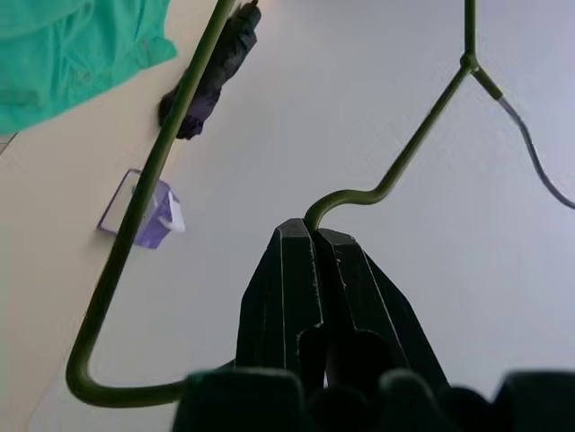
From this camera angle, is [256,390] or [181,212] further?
[181,212]

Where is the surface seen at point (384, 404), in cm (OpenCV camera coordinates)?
(1.4, 2.7, 5.1)

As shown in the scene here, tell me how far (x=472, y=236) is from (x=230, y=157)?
1.543 feet

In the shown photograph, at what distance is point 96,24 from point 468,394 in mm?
345

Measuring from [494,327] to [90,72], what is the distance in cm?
68.7

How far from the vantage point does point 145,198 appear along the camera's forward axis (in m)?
0.09

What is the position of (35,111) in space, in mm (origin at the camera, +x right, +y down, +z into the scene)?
(-182, -75, 255)

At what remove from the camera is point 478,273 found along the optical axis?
63.2 centimetres

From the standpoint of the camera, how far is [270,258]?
76 mm

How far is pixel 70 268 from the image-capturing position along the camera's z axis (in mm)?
438

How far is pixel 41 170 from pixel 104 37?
12.6 centimetres

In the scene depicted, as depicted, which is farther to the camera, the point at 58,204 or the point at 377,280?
the point at 58,204

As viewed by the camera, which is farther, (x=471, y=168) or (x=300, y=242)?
(x=471, y=168)

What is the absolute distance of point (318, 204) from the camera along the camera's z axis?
0.10 metres

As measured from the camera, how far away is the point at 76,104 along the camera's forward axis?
0.30m

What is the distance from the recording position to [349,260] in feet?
0.24

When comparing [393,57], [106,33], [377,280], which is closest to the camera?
[377,280]

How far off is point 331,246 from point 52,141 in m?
0.31

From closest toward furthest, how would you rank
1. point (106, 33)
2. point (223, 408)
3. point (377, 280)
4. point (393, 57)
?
point (223, 408)
point (377, 280)
point (106, 33)
point (393, 57)

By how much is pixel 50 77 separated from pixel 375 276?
0.929ft

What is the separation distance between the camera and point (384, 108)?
77.1 cm

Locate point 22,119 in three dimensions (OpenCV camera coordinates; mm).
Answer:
(-187, -67, 249)

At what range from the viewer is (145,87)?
43.4 centimetres
